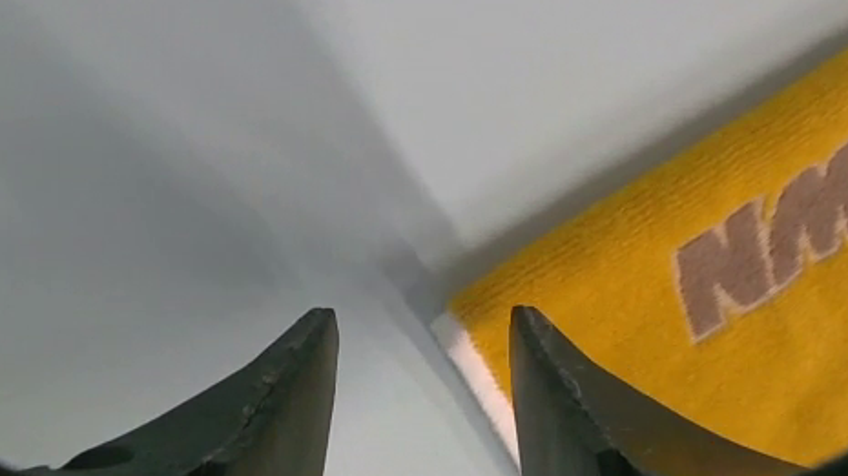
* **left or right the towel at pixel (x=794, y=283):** right
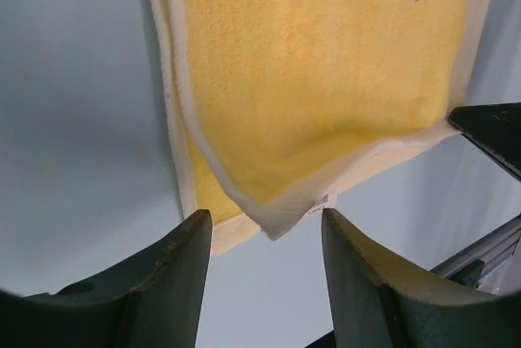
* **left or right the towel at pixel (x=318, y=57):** right
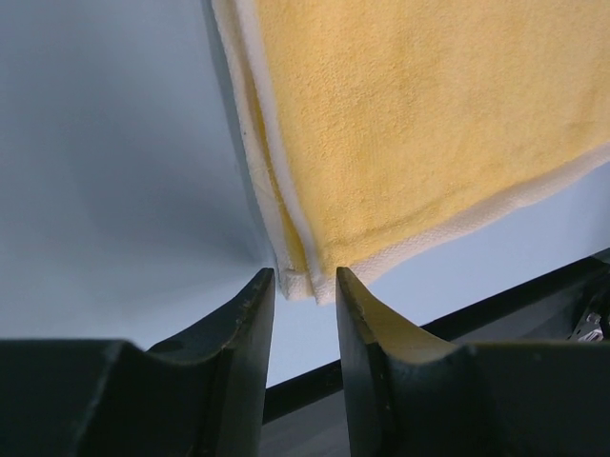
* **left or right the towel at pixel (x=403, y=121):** right
